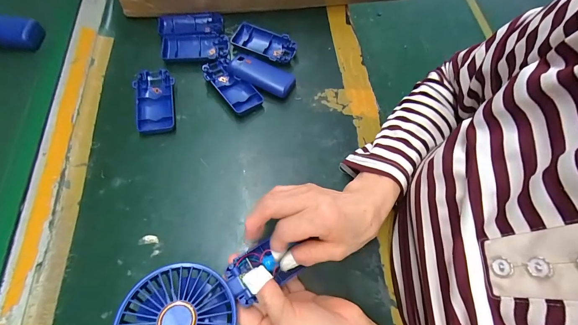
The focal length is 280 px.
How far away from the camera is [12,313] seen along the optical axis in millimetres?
270

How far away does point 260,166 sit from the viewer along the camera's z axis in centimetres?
35.0

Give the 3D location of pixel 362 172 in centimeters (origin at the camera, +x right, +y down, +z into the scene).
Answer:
(8.1, 1.1, 30.8)

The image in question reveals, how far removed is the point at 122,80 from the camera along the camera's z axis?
0.402 m

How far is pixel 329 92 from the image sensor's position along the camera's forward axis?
40.6cm

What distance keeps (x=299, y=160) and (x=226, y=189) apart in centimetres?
9.8

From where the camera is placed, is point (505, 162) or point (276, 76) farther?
point (276, 76)

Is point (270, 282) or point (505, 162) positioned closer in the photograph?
point (505, 162)

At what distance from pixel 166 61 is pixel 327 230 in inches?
13.41

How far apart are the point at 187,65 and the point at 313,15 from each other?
232 millimetres

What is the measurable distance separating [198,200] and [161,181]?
2.06 inches

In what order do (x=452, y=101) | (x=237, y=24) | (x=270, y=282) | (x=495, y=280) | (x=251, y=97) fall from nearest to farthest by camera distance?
(x=495, y=280)
(x=270, y=282)
(x=452, y=101)
(x=251, y=97)
(x=237, y=24)

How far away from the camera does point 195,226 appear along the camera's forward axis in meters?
0.317

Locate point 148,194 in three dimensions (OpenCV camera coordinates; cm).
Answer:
(-16.4, 3.8, 32.8)

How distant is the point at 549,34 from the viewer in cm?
21.4

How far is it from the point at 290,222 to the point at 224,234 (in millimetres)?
109

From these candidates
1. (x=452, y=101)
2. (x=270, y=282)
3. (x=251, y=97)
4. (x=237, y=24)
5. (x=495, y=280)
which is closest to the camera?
(x=495, y=280)

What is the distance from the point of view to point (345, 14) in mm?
484

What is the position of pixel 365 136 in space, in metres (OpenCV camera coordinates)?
(0.103, -0.035, 0.378)

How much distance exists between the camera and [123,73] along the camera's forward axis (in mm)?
409

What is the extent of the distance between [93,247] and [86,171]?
3.68 inches

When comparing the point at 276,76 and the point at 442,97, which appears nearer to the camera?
the point at 442,97

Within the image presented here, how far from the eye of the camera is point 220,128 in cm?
37.0
